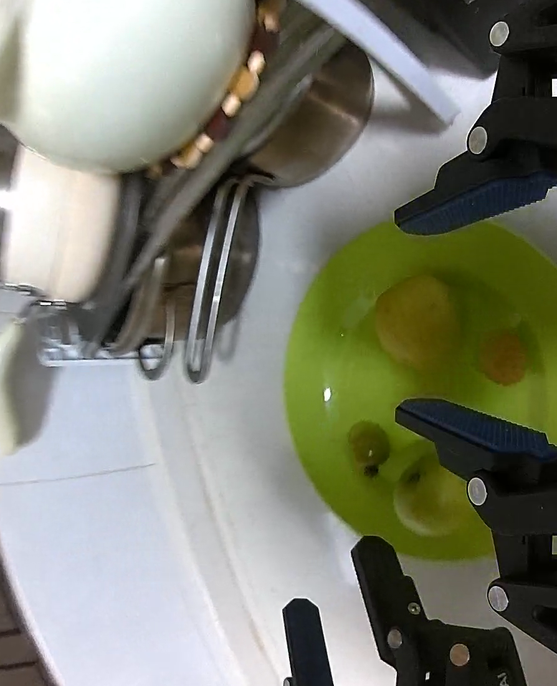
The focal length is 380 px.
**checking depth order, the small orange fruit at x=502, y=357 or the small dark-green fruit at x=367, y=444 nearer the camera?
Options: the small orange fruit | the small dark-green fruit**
the small orange fruit

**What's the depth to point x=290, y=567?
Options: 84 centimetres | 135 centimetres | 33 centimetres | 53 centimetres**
33 centimetres

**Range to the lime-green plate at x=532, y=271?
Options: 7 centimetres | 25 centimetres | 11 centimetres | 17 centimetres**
17 centimetres

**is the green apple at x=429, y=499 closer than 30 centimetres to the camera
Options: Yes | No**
Yes

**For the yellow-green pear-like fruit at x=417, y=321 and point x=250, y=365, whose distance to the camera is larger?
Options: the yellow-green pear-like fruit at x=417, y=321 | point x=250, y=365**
point x=250, y=365

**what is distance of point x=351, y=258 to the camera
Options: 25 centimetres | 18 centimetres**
25 centimetres

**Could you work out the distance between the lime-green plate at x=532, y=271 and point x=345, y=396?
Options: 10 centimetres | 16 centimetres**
16 centimetres

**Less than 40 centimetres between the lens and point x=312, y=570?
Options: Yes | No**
Yes

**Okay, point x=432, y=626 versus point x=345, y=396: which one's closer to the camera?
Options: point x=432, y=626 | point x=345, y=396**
point x=432, y=626

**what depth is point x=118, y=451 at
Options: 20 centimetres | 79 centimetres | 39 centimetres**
39 centimetres

